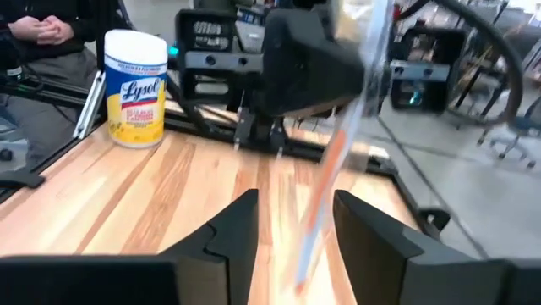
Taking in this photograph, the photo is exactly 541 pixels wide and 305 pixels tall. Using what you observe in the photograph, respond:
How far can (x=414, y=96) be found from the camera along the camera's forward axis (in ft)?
0.640

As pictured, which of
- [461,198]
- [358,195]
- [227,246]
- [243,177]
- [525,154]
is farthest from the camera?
[525,154]

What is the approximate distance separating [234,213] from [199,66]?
0.126 m

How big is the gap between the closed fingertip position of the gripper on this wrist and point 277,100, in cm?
7.3

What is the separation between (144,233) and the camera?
0.409 m

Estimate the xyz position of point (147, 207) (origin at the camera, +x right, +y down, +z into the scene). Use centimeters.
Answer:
(-20.3, 9.0, 45.1)

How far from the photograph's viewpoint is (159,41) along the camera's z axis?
20.39 inches

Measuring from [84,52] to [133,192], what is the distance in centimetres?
117.0

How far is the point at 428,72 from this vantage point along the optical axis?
0.187m

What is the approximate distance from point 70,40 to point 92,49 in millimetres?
112

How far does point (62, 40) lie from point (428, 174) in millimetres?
3047

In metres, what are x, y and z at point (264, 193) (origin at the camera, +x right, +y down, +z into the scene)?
(-0.014, 0.082, 0.556)

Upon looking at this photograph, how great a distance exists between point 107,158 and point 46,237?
190 mm

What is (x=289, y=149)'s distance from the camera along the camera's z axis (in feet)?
2.303

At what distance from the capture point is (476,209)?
242.3 centimetres

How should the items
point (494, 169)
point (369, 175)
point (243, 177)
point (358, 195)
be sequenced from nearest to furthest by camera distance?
point (243, 177)
point (358, 195)
point (369, 175)
point (494, 169)

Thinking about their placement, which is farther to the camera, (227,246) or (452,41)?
(452,41)

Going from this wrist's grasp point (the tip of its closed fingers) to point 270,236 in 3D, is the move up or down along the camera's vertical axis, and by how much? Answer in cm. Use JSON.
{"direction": "down", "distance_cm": 12.3}

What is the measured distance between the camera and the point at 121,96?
20.02 inches

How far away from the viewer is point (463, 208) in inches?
93.90

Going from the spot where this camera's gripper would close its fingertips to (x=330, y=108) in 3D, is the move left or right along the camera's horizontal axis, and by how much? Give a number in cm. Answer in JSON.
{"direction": "right", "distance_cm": 1.9}

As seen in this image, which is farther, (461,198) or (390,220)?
(461,198)

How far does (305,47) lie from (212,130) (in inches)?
21.85

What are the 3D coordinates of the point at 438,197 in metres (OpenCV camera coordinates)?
(1.490, 0.398, 2.428)

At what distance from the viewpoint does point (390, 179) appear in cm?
72.7

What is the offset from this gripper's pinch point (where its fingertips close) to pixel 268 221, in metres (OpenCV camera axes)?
(-0.015, 0.105, 0.386)
